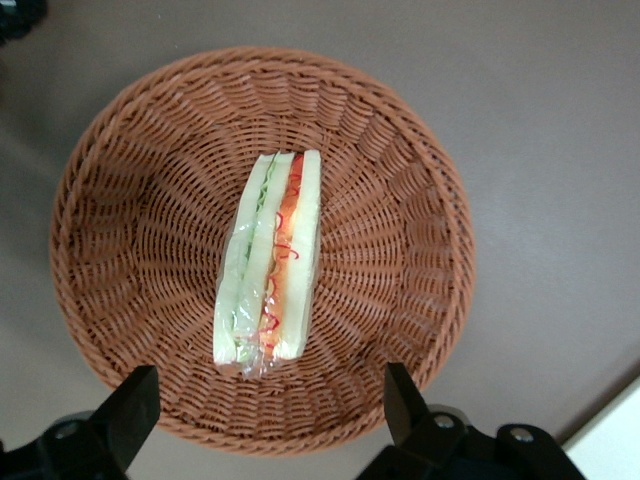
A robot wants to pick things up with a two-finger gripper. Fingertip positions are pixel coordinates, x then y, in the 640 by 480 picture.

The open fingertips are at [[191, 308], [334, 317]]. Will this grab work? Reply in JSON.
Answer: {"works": true}

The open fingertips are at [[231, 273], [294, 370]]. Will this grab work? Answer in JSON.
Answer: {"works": false, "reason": "slips"}

